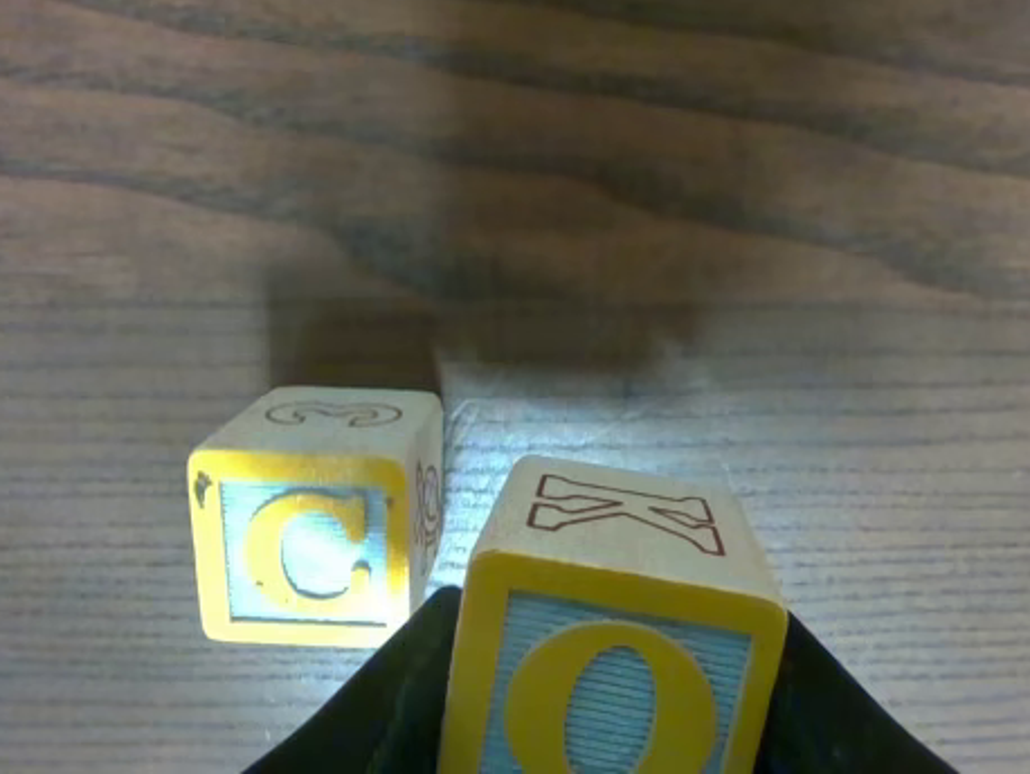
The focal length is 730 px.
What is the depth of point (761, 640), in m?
0.07
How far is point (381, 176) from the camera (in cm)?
11.8
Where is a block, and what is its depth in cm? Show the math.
Position in the image: (621, 608)
Edges: (462, 610), (780, 660)
Size in the image = √((780 - 462)² + (660 - 610)²) = 322 px
Actual size ≈ 3.1 cm
Depth = focal length × actual size / size in the image = 730 × 3.1 / 322 = 7.0 cm
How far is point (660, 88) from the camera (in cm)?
11.6
